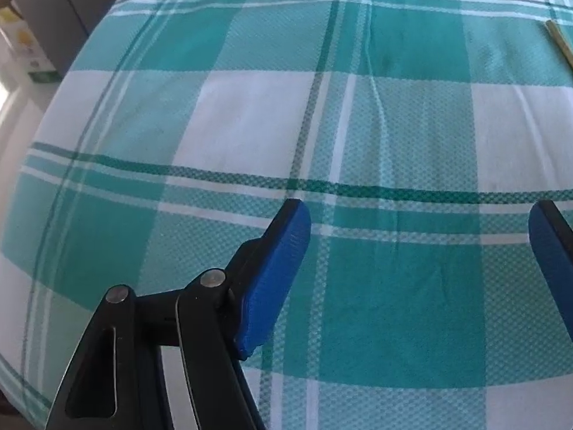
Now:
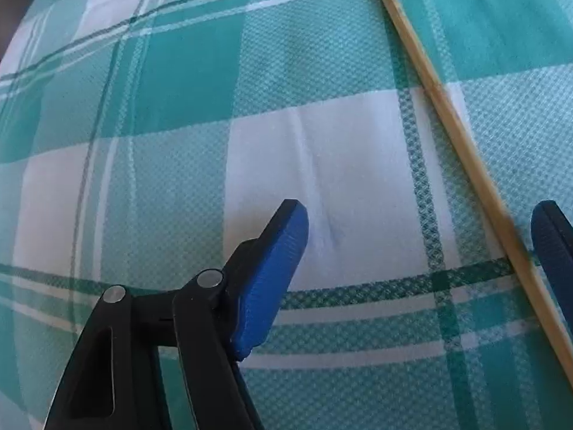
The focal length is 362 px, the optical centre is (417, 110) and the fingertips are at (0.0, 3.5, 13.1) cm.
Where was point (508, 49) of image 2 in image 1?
out of view
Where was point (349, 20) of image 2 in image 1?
[540, 41]
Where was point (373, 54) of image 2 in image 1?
[559, 66]
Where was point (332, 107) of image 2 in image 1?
[542, 90]
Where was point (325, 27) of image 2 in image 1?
[527, 42]
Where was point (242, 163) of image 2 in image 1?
[485, 112]
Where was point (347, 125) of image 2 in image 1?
[552, 102]
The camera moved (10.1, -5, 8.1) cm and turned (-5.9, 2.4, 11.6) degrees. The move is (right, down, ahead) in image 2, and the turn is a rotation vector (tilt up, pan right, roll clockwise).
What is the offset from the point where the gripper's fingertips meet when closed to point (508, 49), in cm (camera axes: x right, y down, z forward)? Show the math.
In image 1: out of view, so can't triangulate
Depth ≈ 16.5 cm
Right of the camera ≈ 4.3 cm
Down from the camera ≈ -2.9 cm
Offset = (right, down, depth) − fingertips = (4.3, -2.9, 16.5) − (0.0, 3.5, 13.1) = (4.3, -6.4, 3.4) cm
Would closing now pinch that exact spot? no
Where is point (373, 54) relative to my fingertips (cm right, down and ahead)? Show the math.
In image 1: (559, 66)
Lens distortion: too large to triangulate
Depth ≈ 16.2 cm
Right of the camera = (x − centre x) × depth ÷ focal length = (373 − 417) × 16.2 ÷ 362 = -2.0 cm
Down from the camera = (y − centre y) × depth ÷ focal length = (54 − 110) × 16.2 ÷ 362 = -2.5 cm
Offset = (right, down, depth) − fingertips = (-2.0, -2.5, 16.2) − (0.0, 3.5, 13.1) = (-2.0, -6.0, 3.1) cm
Would closing now pinch that exact spot? no
